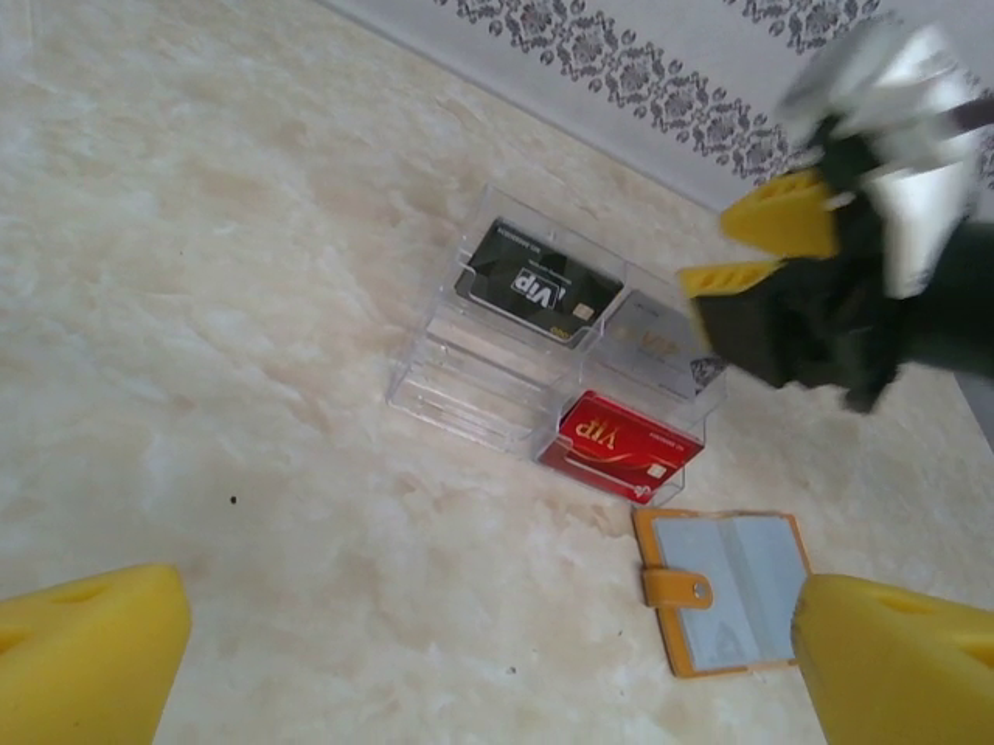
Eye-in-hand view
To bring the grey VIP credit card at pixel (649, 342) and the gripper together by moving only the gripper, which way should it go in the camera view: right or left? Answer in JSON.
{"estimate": "right"}
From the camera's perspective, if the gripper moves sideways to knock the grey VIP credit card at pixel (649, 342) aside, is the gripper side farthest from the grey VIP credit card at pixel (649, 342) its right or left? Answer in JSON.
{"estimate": "left"}
